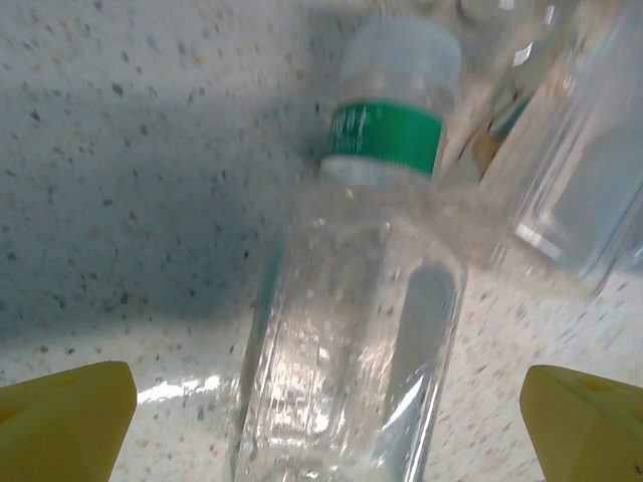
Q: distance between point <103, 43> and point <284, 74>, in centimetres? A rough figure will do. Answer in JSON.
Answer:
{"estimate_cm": 6}
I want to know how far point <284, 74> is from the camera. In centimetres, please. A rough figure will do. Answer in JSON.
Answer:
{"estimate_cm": 15}
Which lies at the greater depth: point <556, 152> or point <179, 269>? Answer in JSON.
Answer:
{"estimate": "point <556, 152>"}
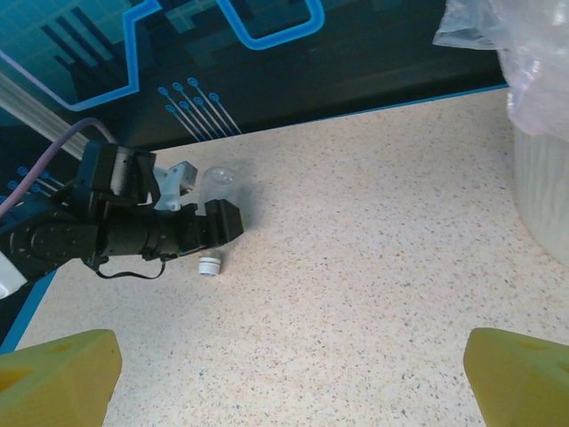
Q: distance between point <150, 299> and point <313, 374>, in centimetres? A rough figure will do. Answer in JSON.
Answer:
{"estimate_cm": 30}
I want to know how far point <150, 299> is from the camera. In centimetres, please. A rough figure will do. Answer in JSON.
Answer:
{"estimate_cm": 56}
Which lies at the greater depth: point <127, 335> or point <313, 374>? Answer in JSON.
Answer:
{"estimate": "point <127, 335>"}
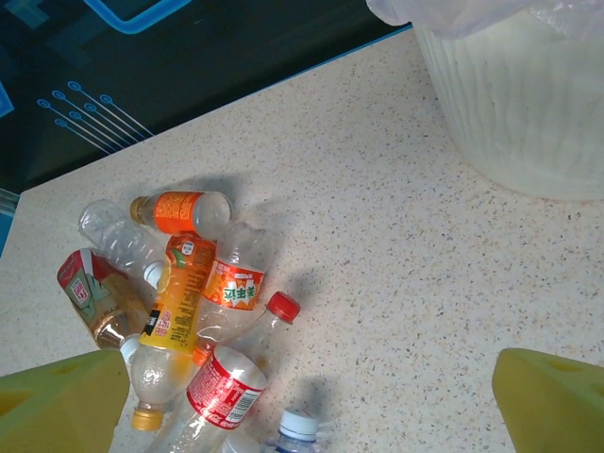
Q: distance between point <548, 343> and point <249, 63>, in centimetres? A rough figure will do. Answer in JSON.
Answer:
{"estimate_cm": 47}
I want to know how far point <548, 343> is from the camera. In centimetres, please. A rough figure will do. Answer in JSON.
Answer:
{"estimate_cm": 28}
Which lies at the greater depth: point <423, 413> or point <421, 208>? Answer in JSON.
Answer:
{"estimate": "point <421, 208>"}
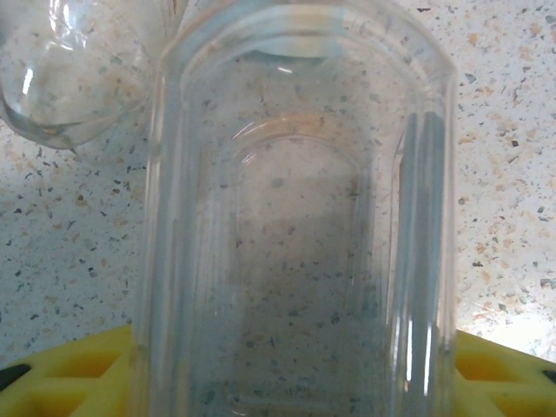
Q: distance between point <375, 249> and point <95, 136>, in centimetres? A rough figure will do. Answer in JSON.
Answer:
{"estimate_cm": 10}
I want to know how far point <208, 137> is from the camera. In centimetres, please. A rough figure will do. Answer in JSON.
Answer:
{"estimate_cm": 11}
